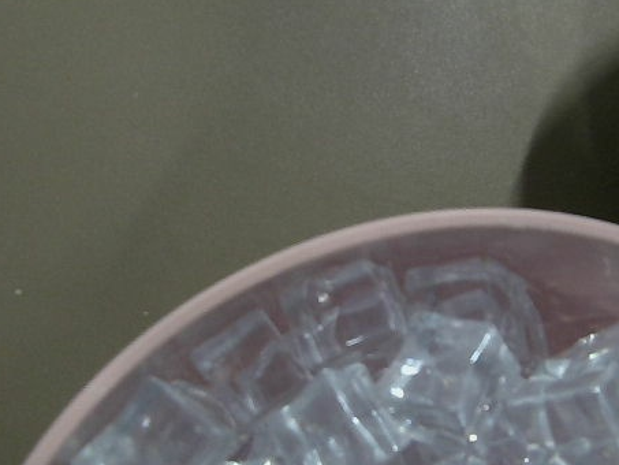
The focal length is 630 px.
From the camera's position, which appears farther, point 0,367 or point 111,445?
point 0,367

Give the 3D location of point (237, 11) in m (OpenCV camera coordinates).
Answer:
(-0.023, -0.072, 0.214)

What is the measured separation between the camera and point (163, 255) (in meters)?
0.210

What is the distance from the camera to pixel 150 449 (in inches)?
5.19

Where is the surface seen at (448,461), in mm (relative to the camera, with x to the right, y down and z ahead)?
(30, 50, 134)

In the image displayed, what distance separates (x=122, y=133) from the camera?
0.211 meters

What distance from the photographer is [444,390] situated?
0.436 ft

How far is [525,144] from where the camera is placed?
0.216 metres

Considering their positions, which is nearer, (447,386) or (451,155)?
(447,386)

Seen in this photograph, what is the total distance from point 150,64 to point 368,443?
14.2 cm

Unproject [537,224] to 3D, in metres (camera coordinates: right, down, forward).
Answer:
(0.049, -0.002, 0.133)

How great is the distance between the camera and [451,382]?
0.133 meters

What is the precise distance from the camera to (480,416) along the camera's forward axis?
132mm

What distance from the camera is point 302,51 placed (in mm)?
214

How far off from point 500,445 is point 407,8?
0.148 meters

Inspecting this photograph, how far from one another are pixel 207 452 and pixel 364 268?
5.2 cm

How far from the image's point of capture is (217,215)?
21.1cm

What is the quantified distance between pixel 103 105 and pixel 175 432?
119 millimetres

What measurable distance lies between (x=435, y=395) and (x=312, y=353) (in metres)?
0.029

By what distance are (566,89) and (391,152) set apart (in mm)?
66

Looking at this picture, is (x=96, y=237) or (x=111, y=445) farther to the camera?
(x=96, y=237)
